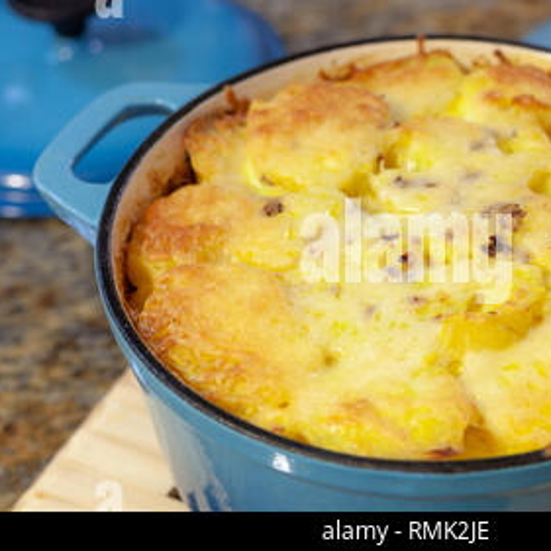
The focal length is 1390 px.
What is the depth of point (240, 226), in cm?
52.0
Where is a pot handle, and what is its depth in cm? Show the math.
Pixel: (87, 136)
Edge pixels: (50, 204), (153, 83)
Size in the image = √((153 − 50)² + (204 − 83)²) = 159 px
Real size ≈ 6.2 cm
Depth = focal length × real size / size in the image = 1390 × 6.2 / 159 = 54.2 cm
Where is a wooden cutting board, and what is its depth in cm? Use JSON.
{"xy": [144, 473], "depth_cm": 55.6}
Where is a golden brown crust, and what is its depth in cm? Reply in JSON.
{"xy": [422, 336], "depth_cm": 47.9}
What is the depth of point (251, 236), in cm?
51.6
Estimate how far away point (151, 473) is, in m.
0.56
